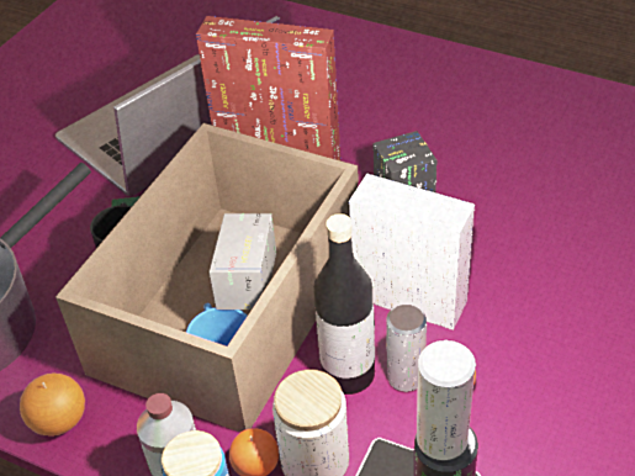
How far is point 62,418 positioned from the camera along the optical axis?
132.8cm

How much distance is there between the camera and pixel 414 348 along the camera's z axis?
1310 mm

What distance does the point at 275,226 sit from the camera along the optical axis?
5.312 feet

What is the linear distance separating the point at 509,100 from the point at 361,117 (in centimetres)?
27.6

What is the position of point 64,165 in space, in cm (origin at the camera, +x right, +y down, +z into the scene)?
(-43.7, -12.5, 175.6)

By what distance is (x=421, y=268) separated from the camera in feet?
4.56

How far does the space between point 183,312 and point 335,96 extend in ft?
1.34

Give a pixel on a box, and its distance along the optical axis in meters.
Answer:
(243, 260), 1.353 meters

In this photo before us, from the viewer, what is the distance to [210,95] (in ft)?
5.17

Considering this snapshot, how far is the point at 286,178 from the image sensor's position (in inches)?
60.16

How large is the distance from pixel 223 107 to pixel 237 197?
0.15m

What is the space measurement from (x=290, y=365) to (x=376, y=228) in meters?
0.23

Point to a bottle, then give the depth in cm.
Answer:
(344, 312), 125.7 cm

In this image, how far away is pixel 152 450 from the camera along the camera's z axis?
124.2cm

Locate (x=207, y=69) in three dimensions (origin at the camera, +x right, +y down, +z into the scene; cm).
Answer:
(-16.8, -25.8, 153.9)

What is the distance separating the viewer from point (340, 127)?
5.863ft
